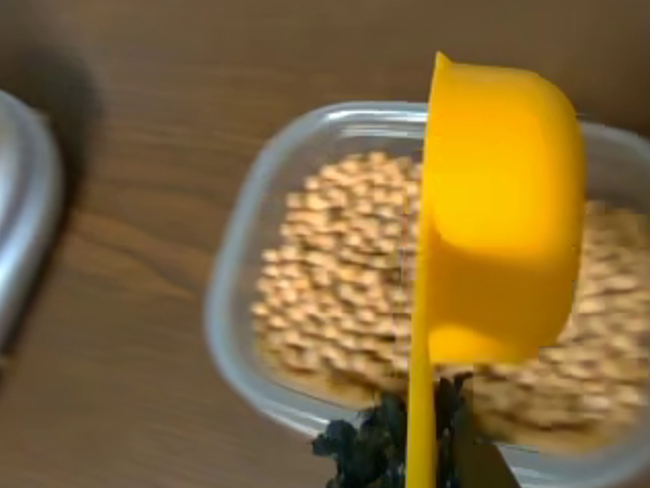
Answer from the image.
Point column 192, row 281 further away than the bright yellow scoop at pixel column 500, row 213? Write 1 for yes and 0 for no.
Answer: 1
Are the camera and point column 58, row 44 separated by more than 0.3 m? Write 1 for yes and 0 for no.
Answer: 1
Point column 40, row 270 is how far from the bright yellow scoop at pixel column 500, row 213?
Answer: 0.315 m
